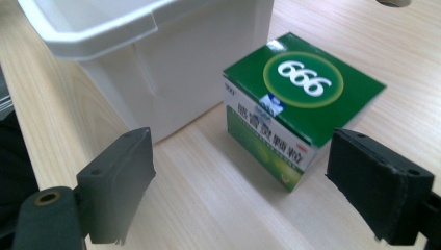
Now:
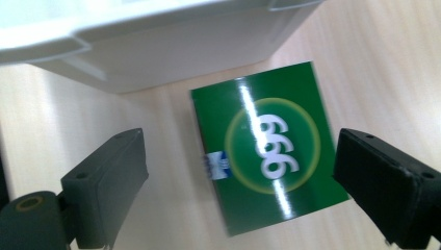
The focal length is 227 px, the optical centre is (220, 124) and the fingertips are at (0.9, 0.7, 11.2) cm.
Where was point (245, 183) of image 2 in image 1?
[299, 105]
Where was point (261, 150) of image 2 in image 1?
[296, 82]
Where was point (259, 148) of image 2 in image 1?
[293, 81]
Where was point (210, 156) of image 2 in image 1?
[262, 101]
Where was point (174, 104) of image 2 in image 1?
[206, 134]
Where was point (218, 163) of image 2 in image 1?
[271, 101]
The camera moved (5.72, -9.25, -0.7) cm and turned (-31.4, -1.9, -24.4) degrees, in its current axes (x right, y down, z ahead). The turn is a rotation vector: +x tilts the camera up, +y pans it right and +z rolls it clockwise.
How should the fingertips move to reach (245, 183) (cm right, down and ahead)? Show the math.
Match in image 1: (299, 105)
Lens distortion: small
With the camera's turn undone = (299, 105) rotated by (31.4, 1.9, 24.4) degrees = (353, 10)
Parallax in y = 10 − 183 = -173 px
Pixels from centre = 10 − 124 = -114 px
Depth = (focal length × move down − pixels from centre × move ahead) / parallax = (227 × (-9.25) − (-114) × (-0.7)) / (-173) = (-2099.75 − 79.8) / (-173) = -2179.55 / (-173) = 12.6 cm
Right of the camera = (x − centre x) × depth / focal length = (245 − 220) × 12.6 / 227 = 1.4 cm
Down from the camera = (y − centre y) × depth / focal length = (183 − 124) × 12.6 / 227 = 3.3 cm
From the fingertips = (right, down, depth) − fingertips = (1.4, 3.3, 12.6) − (0.9, 0.7, 11.2) = (0.5, 2.6, 1.4) cm
Between the fingers? no
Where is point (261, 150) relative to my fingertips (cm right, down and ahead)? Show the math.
Match in image 1: (296, 82)
Lens distortion: small
With the camera's turn undone = (296, 82) rotated by (31.4, 1.9, 24.4) degrees = (370, -22)
Parallax in y = -22 − 150 = -172 px
Pixels from centre = -22 − 124 = -146 px
Depth = (focal length × move down − pixels from centre × move ahead) / parallax = (227 × (-9.25) − (-146) × (-0.7)) / (-172) = (-2099.75 − 102.2) / (-172) = -2201.95 / (-172) = 12.8 cm
Right of the camera = (x − centre x) × depth / focal length = (261 − 220) × 12.8 / 227 = 2.3 cm
Down from the camera = (y − centre y) × depth / focal length = (150 − 124) × 12.8 / 227 = 1.5 cm
From the fingertips = (right, down, depth) − fingertips = (2.3, 1.5, 12.8) − (0.9, 0.7, 11.2) = (1.4, 0.8, 1.6) cm
Between the fingers? maybe
